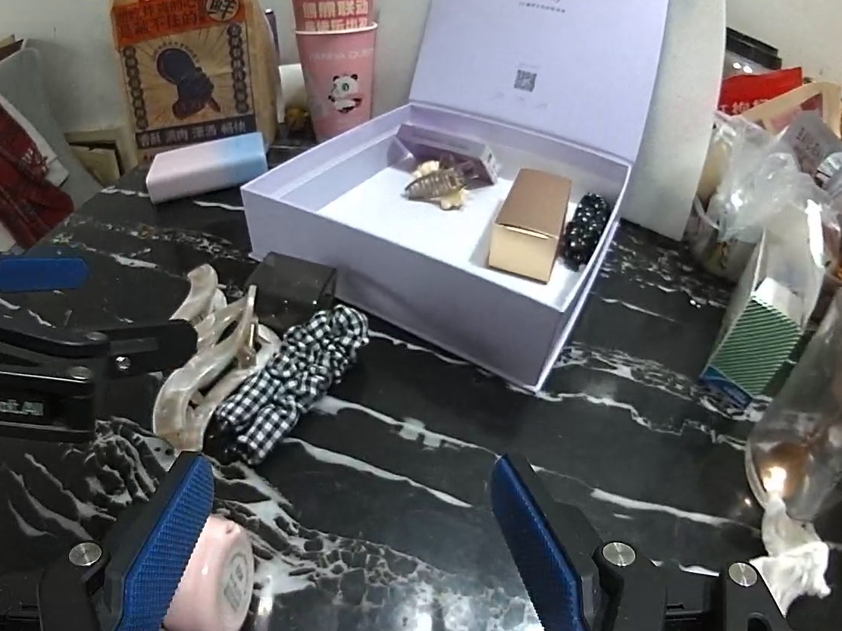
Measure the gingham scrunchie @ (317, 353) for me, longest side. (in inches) 3.6 inches
